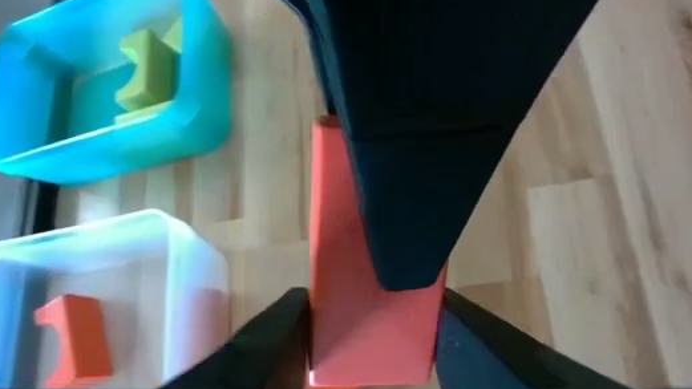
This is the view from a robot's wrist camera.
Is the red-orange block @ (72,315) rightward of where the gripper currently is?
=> No
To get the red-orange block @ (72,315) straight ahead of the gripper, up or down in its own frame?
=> Down
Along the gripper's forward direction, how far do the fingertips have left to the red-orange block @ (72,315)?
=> About 16.0 centimeters
